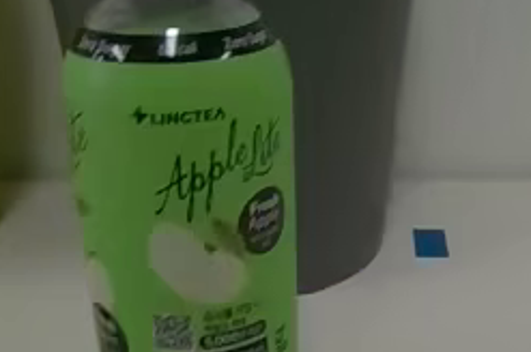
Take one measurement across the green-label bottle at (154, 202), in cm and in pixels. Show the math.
Physical size ≈ 6.2 cm
Endpoints: (77, 205), (294, 199)
Apparent size = √((294 − 77)² + (205 − 199)²) = 217 px
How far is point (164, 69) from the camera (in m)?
0.212
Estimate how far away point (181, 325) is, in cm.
24.3
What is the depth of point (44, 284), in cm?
45.1
